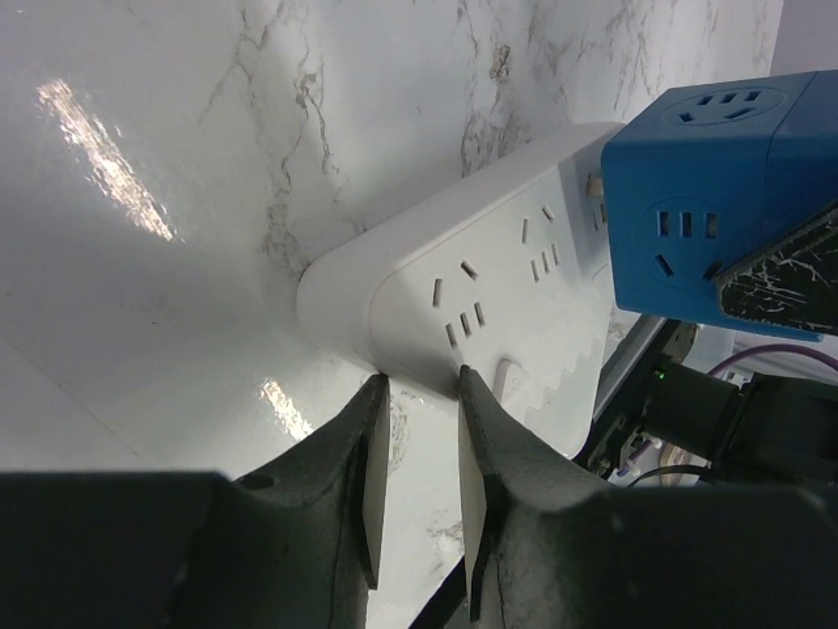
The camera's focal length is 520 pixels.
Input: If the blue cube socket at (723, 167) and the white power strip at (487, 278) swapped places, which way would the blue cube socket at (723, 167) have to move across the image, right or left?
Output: left
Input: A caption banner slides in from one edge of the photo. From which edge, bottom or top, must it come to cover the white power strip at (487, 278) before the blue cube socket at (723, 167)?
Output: bottom
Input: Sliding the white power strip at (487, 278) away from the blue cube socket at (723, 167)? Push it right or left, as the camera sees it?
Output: left
